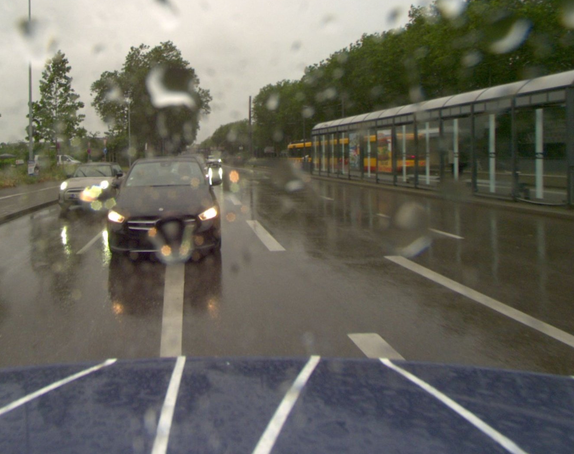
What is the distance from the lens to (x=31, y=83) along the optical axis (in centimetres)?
1811

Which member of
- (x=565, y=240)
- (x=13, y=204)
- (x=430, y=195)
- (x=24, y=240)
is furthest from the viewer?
(x=430, y=195)

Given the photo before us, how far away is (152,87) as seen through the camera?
4855 centimetres

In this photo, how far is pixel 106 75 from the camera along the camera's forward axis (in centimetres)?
4783

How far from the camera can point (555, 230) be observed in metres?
9.38

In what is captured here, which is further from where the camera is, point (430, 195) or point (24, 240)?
point (430, 195)

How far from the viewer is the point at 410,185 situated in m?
16.6

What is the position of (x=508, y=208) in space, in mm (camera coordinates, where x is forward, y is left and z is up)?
(11503, -5134, 588)

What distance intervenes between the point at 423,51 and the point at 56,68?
3134 cm

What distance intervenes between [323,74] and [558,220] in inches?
2245

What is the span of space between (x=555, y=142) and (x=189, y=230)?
79.3 m

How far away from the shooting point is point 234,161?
61.1m

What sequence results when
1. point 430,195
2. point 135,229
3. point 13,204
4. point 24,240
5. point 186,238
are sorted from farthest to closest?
1. point 430,195
2. point 13,204
3. point 24,240
4. point 186,238
5. point 135,229

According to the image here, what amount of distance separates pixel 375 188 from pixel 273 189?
13.4ft

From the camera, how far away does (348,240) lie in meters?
7.96

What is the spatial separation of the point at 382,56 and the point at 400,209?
4117cm

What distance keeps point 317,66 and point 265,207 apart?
2307 inches

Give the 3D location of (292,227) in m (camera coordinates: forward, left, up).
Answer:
(9.19, -0.04, -0.01)

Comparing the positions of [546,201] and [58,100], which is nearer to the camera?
[546,201]

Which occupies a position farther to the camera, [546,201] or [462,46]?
[462,46]

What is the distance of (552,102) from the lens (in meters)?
10.4

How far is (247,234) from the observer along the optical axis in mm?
8378

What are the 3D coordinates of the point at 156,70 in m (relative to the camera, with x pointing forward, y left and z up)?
(49.53, 17.59, 21.16)
